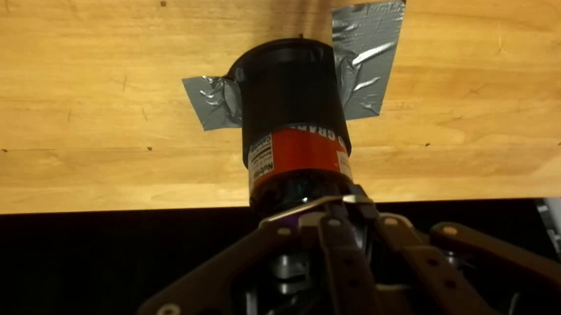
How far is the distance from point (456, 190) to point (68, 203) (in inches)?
20.16

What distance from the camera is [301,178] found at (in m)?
0.21

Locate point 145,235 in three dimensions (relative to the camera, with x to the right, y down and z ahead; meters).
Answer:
(-0.241, 0.139, 0.635)

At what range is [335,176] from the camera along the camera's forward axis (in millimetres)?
220

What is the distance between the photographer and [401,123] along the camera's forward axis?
0.35 meters

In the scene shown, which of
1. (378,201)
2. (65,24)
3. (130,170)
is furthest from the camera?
(130,170)

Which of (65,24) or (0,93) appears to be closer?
(65,24)

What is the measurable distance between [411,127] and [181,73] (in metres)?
0.23

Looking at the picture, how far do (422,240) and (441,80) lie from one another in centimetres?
22.4

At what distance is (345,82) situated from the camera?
0.29m

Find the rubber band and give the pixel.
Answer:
(301, 209)

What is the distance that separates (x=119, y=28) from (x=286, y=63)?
0.11 meters

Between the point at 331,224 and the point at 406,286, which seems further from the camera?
the point at 331,224

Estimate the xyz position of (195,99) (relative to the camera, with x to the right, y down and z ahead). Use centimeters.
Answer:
(-7.2, -4.9, 29.9)

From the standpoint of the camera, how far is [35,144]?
1.107 ft

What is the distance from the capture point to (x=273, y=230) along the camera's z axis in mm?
122

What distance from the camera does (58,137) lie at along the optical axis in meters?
0.33

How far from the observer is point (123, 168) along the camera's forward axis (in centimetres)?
38.5

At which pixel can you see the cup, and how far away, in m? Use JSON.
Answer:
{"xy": [291, 90], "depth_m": 0.243}
